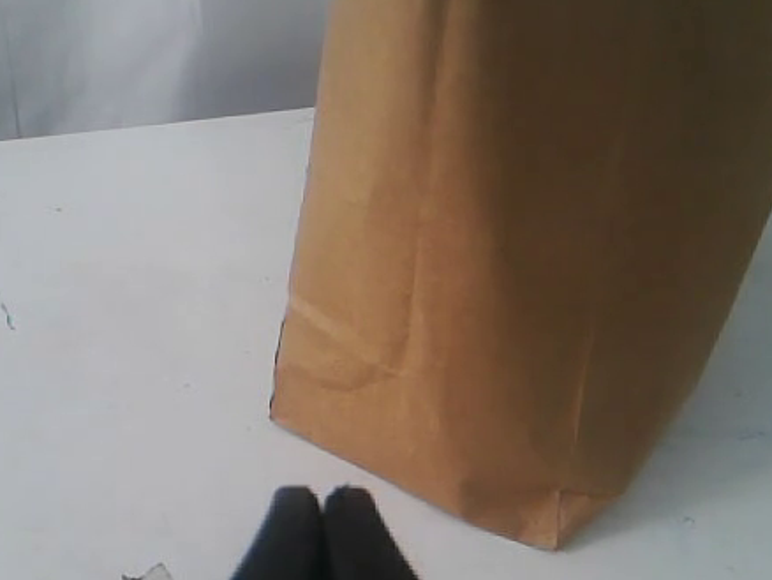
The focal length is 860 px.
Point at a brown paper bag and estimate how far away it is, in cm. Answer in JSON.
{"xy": [557, 115], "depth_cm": 25.2}
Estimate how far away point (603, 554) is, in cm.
34.1
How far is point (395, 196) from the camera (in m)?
0.29
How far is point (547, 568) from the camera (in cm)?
33.3
